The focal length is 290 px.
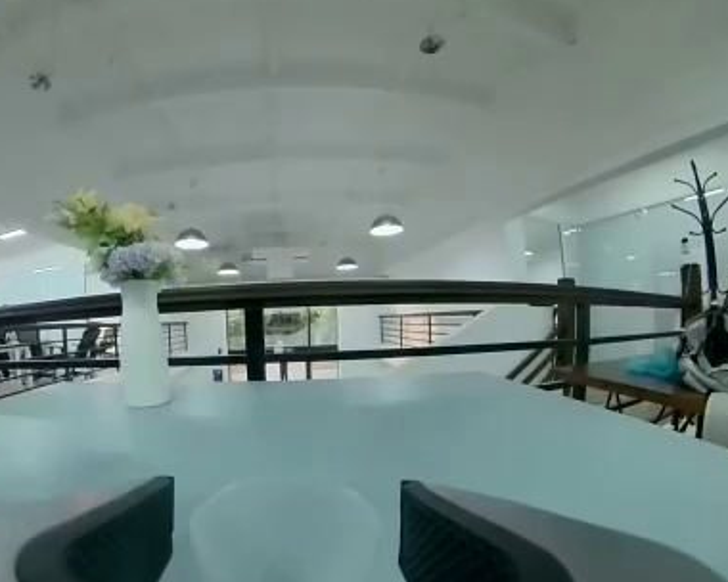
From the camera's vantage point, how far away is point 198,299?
0.77m

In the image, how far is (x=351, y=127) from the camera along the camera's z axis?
3.83m

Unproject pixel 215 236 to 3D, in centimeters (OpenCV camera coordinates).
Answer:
(-290.9, -120.1, 535.4)

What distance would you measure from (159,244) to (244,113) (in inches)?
148.82

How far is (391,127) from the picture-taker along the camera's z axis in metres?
3.87

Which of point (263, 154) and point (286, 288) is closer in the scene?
point (286, 288)

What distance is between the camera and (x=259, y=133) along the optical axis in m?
3.64

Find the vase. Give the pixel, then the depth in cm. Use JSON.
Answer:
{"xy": [144, 349], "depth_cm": 41.1}

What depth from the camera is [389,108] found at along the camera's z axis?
3.54 meters

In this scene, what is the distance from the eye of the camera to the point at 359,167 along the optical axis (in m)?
4.61

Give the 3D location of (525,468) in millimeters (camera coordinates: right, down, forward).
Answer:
(183, 175, 268)

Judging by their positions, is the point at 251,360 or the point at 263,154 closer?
the point at 251,360

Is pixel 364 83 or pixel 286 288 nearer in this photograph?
pixel 286 288

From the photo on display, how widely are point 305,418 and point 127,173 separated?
4.97 metres

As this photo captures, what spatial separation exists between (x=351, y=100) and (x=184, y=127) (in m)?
2.13

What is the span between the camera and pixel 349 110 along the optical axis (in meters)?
3.53

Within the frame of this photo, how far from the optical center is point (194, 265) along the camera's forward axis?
221.90 inches

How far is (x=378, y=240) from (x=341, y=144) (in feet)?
8.54
